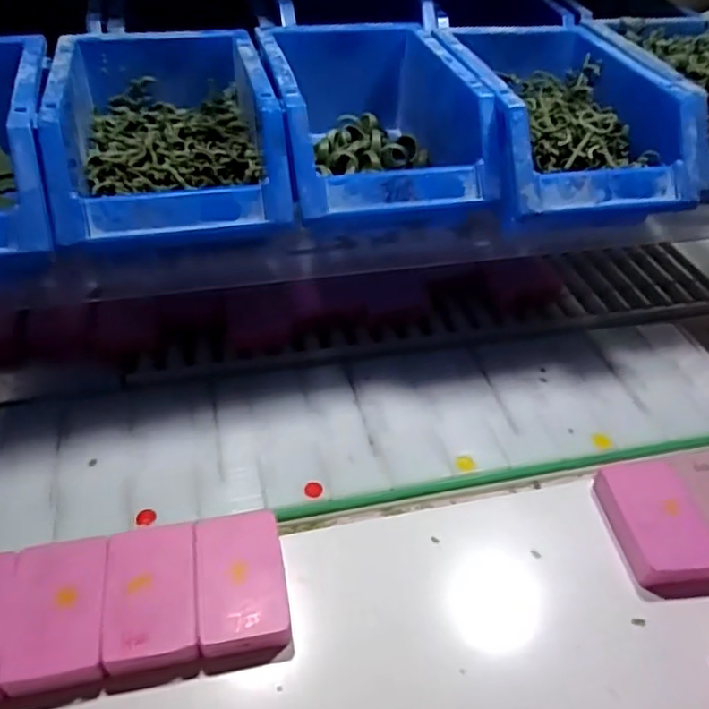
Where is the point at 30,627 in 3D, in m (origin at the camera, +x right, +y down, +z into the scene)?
(-0.153, 0.129, 0.294)

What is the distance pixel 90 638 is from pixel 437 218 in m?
0.301

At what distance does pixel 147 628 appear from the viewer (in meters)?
0.297

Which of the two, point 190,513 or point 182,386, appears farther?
point 182,386

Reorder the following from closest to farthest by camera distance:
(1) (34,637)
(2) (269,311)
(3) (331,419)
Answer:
(1) (34,637)
(3) (331,419)
(2) (269,311)

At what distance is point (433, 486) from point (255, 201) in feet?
0.645

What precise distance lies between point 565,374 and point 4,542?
0.370 meters

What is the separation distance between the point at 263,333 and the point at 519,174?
21.7 centimetres

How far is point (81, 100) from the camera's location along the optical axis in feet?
1.231

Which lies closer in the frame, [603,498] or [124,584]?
[124,584]

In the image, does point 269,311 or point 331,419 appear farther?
point 269,311

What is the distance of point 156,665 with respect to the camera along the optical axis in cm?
29.1

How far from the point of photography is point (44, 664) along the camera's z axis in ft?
0.925

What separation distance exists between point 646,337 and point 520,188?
0.668 ft

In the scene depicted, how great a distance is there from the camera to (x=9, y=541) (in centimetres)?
33.8

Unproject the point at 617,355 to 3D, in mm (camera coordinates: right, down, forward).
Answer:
(197, 1, 464)

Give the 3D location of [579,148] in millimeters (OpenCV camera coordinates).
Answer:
(146, -133, 401)

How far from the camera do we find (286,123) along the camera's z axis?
33.7 centimetres

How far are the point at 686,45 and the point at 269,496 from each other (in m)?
0.410

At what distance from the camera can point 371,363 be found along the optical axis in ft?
1.481

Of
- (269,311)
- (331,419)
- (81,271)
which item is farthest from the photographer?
(269,311)

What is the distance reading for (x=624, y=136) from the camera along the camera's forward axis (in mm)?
407

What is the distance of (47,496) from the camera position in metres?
0.358
